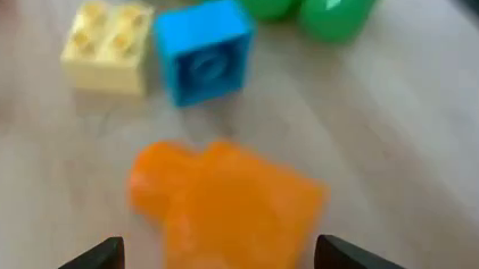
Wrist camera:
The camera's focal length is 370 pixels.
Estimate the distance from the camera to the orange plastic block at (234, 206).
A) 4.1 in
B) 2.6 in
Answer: A
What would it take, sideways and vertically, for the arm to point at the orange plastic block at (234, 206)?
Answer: 0.1 in to the right / 0.6 in up
